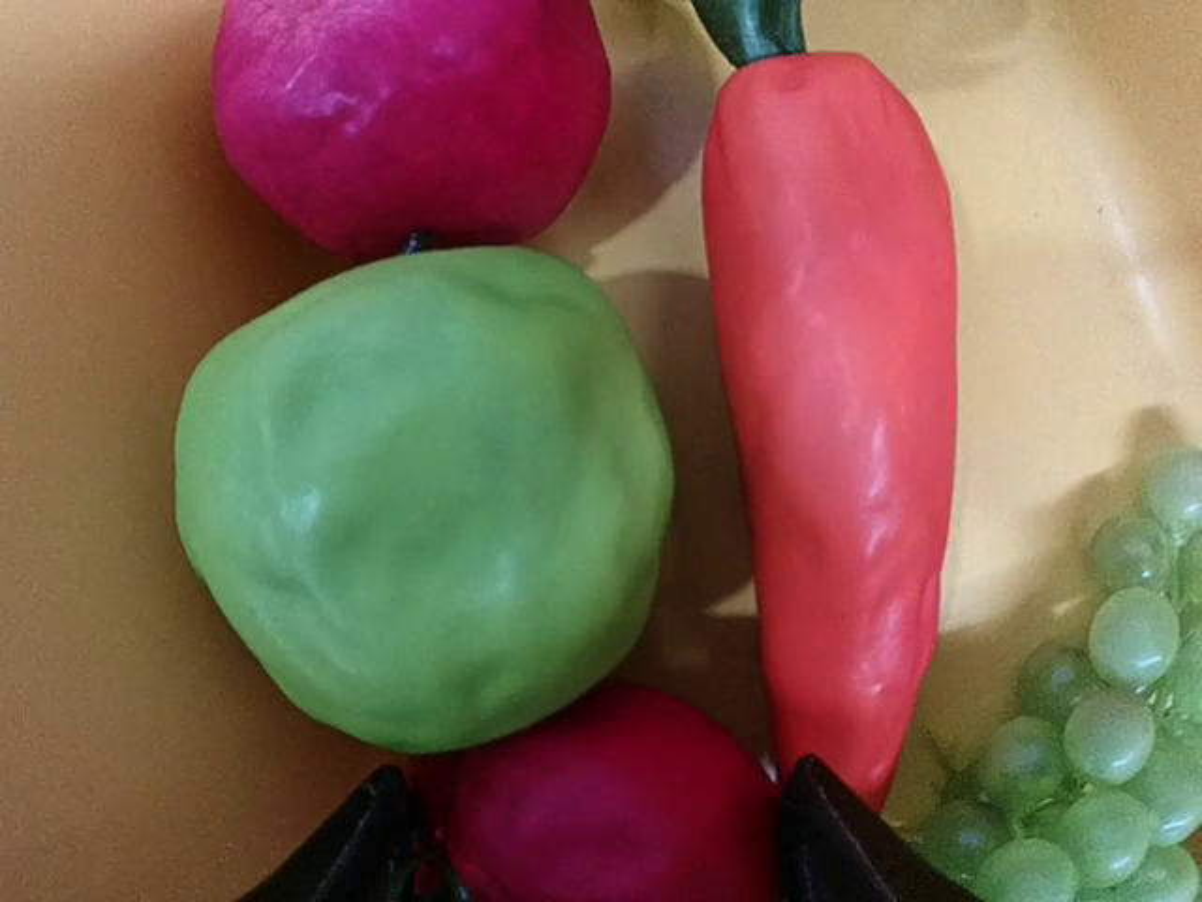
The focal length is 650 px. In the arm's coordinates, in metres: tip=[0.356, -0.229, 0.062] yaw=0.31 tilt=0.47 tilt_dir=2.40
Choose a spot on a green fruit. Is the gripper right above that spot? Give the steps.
Green fruit: at (423, 461)
Where the gripper would land: (600, 794)
Error right in the picture ≈ -0.010 m
Error up in the picture ≈ 0.054 m
Picture right, in the arm's axes = (cos(yaw), sin(yaw)) = (cos(0.31), sin(0.31)) = (0.952, 0.305)
Picture up, in the arm's axes = (-sin(yaw), cos(yaw)) = (-0.305, 0.952)
Move = error right × picture right + error up × picture up = -0.010 × (0.952, 0.305) + 0.054 × (-0.305, 0.952) = (-0.026, 0.048) m
New position = tip + move = (0.356, -0.229) + (-0.026, 0.048) = (0.330, -0.181) m
Length of the move = √((-0.026)² + 0.048²) = 0.055 m
Lined up (within 0.02 m)? 0.055 ≥ 0.02, so no
